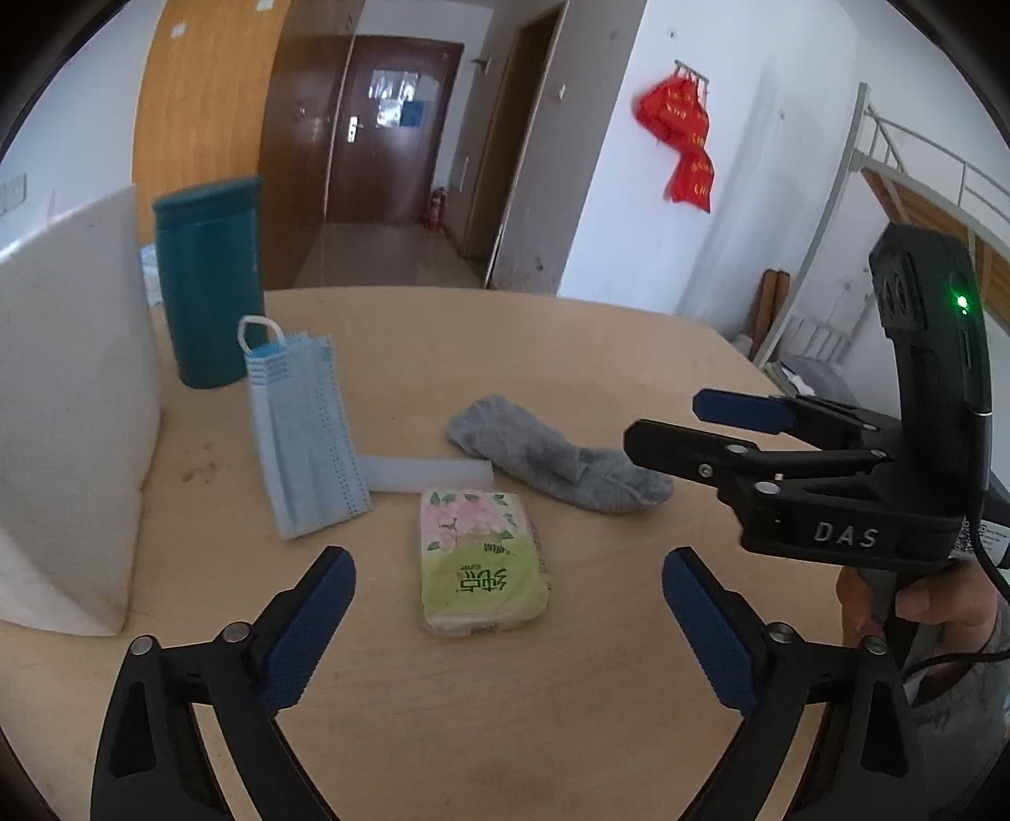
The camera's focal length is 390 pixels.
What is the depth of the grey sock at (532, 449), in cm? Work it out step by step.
True span ≈ 13.4 cm
Opposite edges: (457, 415), (655, 504)
Apparent span = √((655 - 457)² + (504 - 415)²) = 217 px
Depth = focal length × true span / apparent span = 390 × 13.4 / 217 = 24.1 cm
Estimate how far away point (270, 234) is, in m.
1.295
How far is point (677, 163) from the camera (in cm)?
123.2
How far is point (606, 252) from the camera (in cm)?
149.3
